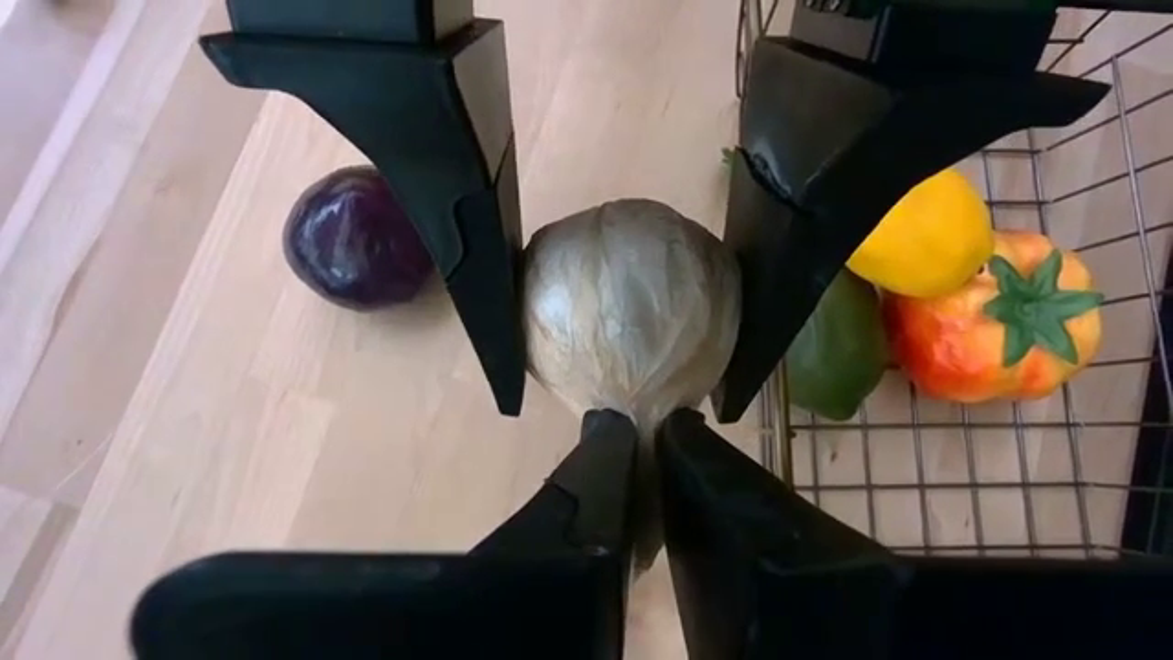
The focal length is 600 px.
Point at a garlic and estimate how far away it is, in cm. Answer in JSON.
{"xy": [629, 307], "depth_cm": 10.3}
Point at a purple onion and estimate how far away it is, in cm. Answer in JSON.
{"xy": [352, 233], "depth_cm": 24.3}
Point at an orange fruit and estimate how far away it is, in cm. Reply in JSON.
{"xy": [999, 316], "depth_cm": 22.8}
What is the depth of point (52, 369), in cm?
28.3
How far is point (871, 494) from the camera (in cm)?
27.7
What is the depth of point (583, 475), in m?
0.077
